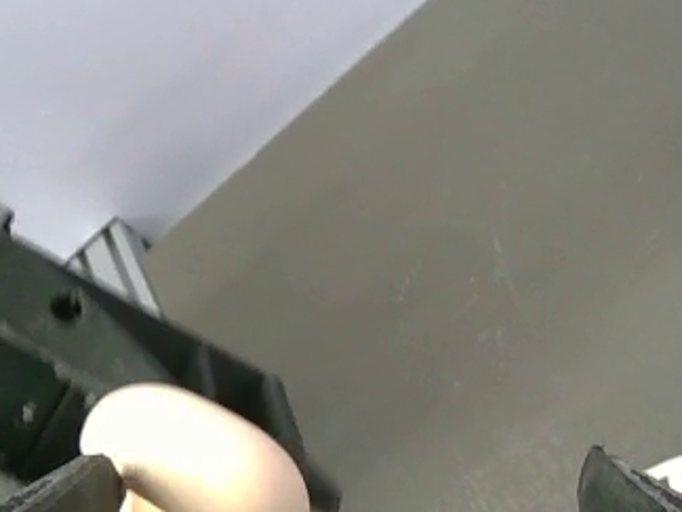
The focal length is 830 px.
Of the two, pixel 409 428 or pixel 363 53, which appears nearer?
pixel 409 428

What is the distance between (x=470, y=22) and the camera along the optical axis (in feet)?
2.056

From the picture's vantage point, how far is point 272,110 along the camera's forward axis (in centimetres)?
72.8

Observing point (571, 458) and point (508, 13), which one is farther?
point (508, 13)

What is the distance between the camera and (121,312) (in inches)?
8.58

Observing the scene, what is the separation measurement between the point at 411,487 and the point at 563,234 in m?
0.173

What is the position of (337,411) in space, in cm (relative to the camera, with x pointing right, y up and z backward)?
(-0.2, -9.7, -50.7)

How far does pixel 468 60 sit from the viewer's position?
1.992 ft

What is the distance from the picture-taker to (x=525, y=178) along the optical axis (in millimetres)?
526

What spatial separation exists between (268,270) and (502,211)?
0.178 metres

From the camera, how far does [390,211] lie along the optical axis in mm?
571

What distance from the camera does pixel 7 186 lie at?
0.673 metres

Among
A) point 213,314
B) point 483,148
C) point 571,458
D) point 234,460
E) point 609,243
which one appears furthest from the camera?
point 213,314

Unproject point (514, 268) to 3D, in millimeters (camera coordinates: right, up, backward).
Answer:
(104, -8, -494)

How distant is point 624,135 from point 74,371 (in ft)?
1.314

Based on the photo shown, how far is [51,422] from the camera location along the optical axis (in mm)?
219

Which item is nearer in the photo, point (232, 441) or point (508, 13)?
point (232, 441)

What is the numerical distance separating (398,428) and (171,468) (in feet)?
1.136

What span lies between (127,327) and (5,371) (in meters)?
0.034

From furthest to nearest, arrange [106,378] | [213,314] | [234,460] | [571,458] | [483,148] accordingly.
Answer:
[213,314] > [483,148] > [571,458] > [106,378] > [234,460]

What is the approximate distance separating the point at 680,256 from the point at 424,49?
276 mm

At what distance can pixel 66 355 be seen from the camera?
0.640 feet

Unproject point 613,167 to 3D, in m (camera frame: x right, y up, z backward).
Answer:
(0.162, 0.052, -0.495)
